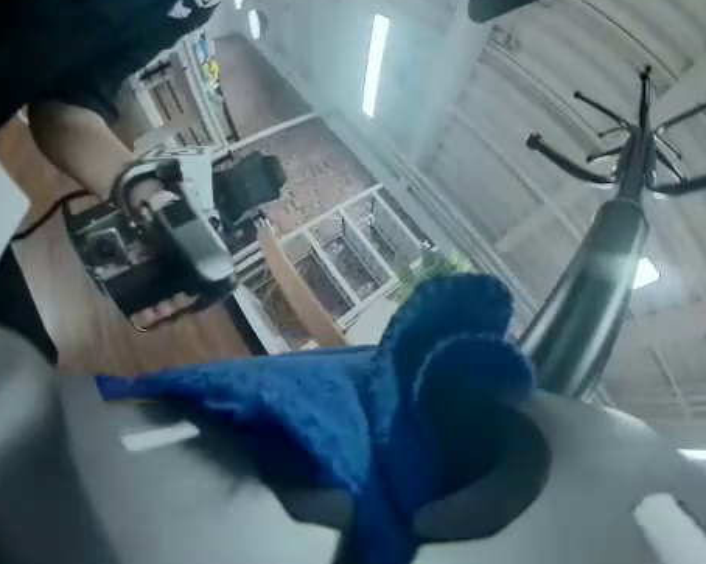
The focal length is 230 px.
Could you figure out which of pixel (465, 87) and pixel (447, 208) is farther away?
=> pixel (447, 208)
What's the depth of pixel (196, 269) in this frame?
=> 0.14 m
Estimate the distance between the camera and pixel (557, 86).
=> 0.98 m
What's the z-distance of pixel (411, 131) from the camera?
=> 2.53 m
Range to pixel (470, 143)?
=> 2.08 m
